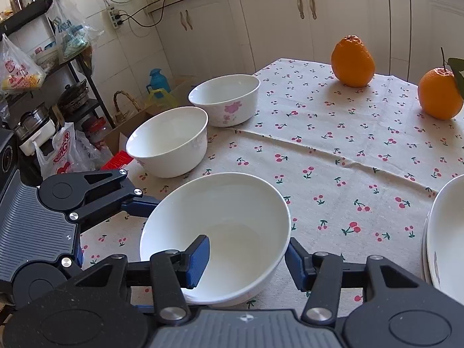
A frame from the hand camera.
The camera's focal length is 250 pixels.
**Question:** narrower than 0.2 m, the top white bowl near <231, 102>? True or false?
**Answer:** True.

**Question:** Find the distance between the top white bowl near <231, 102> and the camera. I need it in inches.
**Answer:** 12.3 in.

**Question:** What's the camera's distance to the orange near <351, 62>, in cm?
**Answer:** 35.4 cm.

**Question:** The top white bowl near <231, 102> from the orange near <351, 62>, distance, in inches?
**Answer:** 8.8 in.

